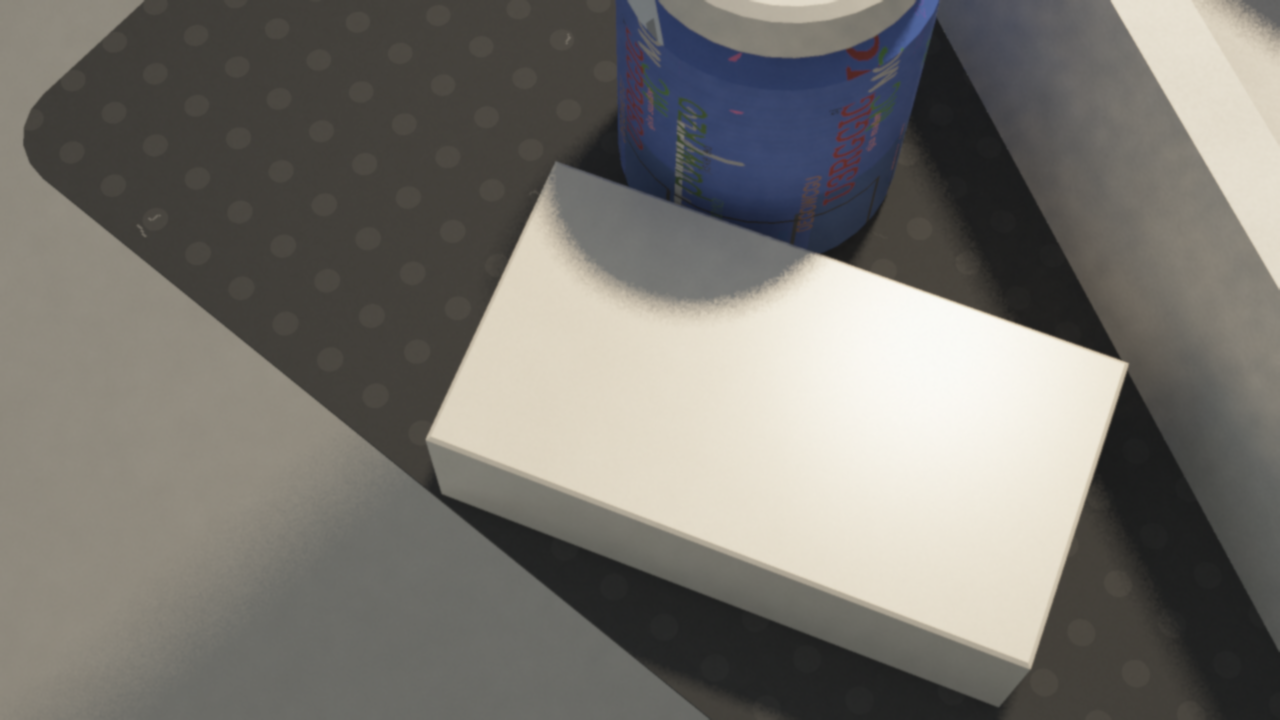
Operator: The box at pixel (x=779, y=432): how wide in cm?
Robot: about 7.0 centimeters
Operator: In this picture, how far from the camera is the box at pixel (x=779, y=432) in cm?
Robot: about 35.4 centimeters
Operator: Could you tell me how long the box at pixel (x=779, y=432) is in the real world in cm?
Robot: about 11.8 centimeters
